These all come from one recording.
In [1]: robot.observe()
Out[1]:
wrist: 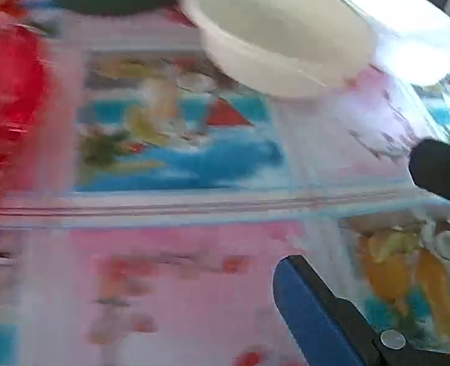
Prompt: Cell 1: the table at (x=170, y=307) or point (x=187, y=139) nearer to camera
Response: The table at (x=170, y=307)

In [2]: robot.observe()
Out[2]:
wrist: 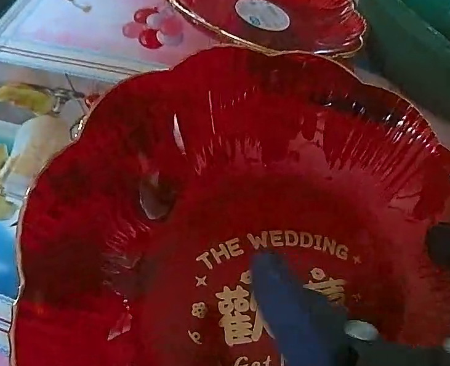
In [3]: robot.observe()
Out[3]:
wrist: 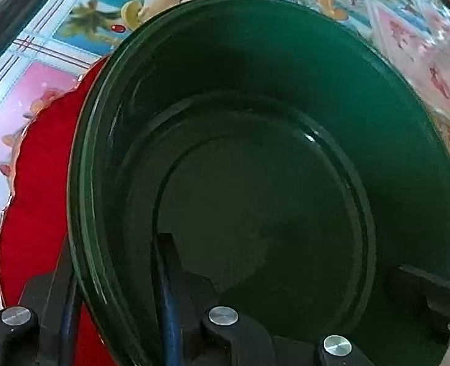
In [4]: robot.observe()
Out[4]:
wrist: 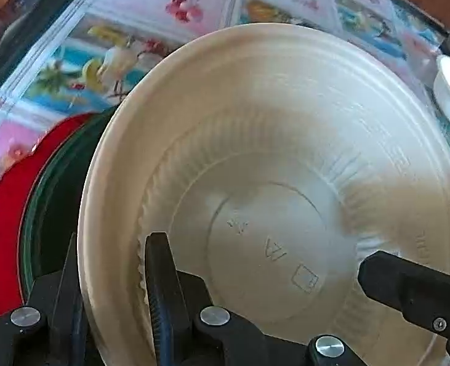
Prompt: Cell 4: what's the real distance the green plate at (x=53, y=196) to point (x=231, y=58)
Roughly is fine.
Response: 0.09 meters

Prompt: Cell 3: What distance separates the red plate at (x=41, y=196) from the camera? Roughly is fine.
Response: 0.11 meters

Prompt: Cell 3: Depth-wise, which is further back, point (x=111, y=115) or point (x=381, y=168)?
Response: Point (x=381, y=168)

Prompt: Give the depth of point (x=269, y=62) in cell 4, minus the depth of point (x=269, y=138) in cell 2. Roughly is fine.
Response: -0.04 meters

